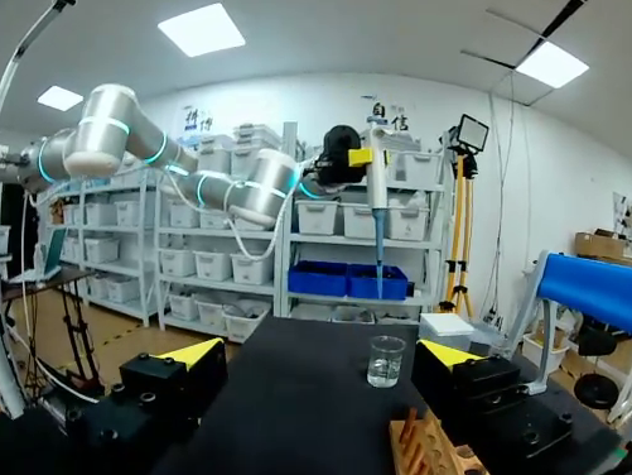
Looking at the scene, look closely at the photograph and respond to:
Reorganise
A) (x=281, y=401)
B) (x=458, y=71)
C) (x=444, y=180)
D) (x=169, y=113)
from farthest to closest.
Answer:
(x=169, y=113), (x=458, y=71), (x=444, y=180), (x=281, y=401)

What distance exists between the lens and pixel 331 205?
1.789 m

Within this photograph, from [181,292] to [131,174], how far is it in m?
1.285

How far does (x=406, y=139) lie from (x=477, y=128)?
874 mm

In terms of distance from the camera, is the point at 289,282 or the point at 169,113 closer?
the point at 289,282

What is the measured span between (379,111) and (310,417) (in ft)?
8.354

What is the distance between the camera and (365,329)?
70.0 centimetres

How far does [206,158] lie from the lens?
1.964 meters

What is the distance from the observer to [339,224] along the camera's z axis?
75.64 inches

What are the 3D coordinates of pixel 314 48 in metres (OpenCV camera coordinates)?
(-0.022, -1.715, 1.975)

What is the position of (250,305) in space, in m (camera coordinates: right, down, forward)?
(-0.548, 0.556, 2.118)

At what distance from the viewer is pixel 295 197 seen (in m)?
2.102

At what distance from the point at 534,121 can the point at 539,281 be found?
319.1 cm

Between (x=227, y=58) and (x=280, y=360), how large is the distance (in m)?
2.695

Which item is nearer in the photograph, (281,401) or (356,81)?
(281,401)

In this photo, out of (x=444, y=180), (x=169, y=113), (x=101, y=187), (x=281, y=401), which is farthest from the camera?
(x=169, y=113)

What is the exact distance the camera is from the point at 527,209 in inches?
85.33

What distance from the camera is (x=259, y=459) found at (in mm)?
235

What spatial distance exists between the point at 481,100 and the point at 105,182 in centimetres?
443.2

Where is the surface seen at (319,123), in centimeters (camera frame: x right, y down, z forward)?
(3.2, -109.0, 237.7)

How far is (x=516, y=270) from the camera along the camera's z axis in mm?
2203

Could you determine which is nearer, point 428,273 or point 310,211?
point 310,211

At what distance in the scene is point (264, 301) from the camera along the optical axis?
2176 mm
